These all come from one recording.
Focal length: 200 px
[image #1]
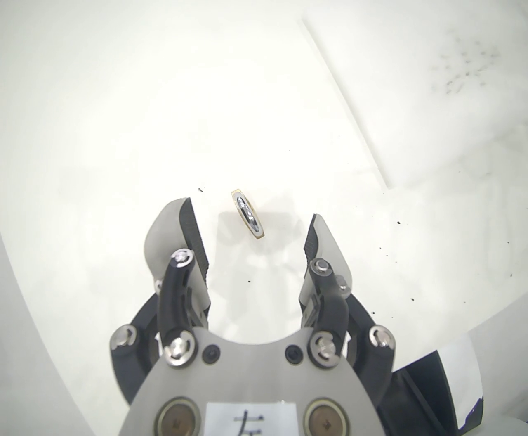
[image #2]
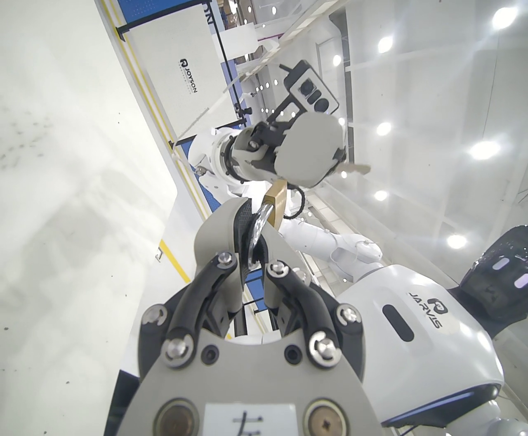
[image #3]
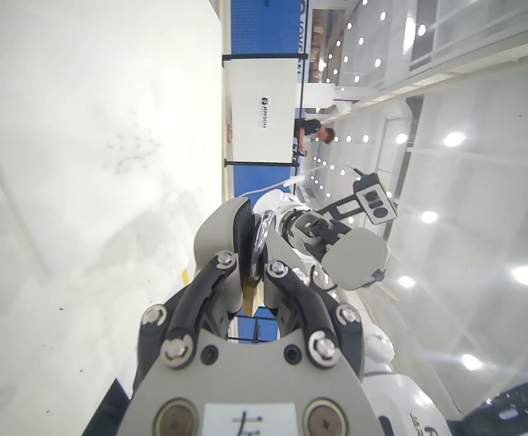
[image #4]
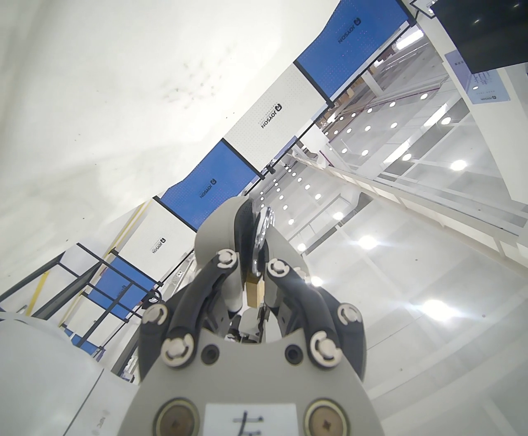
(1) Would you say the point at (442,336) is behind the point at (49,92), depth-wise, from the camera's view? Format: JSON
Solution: {"estimate": true}
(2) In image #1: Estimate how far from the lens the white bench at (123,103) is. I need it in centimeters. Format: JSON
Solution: {"estimate_cm": 19.0}
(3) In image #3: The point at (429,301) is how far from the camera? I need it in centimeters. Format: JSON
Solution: {"estimate_cm": 624.1}
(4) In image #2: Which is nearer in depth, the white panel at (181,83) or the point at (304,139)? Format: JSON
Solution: {"estimate": "point at (304,139)"}
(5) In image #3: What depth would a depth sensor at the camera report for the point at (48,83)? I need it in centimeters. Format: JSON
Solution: {"estimate_cm": 13.9}
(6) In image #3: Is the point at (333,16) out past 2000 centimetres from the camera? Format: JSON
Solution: {"estimate": false}
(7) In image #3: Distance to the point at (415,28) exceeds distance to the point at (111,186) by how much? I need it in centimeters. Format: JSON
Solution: {"estimate_cm": 621.4}
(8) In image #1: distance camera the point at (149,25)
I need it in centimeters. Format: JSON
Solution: {"estimate_cm": 18.8}
